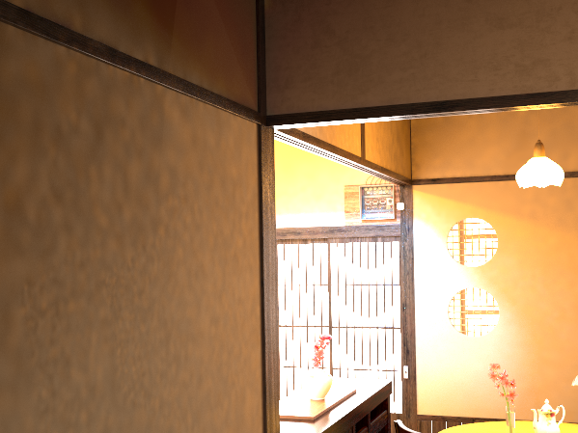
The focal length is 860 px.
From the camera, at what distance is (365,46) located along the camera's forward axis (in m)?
3.78

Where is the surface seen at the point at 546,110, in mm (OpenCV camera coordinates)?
(2114, -871, 7302)

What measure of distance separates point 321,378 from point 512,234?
9.69 ft

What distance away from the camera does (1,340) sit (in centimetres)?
200

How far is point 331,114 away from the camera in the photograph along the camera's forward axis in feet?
12.5

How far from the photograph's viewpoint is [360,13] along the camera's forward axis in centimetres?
380

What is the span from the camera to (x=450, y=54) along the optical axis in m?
3.67

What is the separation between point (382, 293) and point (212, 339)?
6372 millimetres

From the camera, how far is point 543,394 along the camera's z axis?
7.22 metres

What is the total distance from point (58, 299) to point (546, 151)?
5.78 meters

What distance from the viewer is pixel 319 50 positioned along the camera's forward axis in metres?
3.85

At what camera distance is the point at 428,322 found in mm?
7524

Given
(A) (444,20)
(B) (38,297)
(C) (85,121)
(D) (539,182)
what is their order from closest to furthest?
(B) (38,297) → (C) (85,121) → (A) (444,20) → (D) (539,182)

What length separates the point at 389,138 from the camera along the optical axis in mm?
6711

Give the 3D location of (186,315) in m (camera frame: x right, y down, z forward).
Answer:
(-0.37, 0.36, 3.03)

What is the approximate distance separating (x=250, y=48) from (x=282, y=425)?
193 centimetres

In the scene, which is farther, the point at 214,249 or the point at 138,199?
the point at 214,249

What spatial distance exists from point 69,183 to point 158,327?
694mm

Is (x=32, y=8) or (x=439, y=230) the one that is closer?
(x=32, y=8)

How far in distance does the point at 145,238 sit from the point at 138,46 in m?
0.62

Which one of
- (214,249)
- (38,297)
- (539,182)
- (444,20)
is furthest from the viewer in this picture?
(539,182)

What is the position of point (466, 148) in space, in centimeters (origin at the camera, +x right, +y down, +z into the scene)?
(151, -58, 748)

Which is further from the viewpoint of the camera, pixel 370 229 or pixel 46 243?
pixel 370 229
